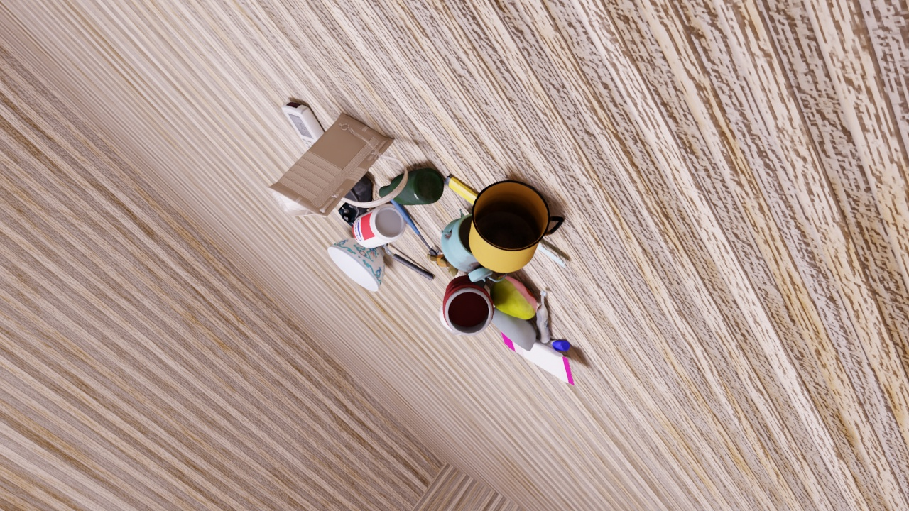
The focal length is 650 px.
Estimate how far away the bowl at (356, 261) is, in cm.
146.6
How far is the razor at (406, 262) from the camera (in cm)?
138.3
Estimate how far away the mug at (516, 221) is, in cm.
88.3
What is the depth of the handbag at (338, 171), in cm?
98.5
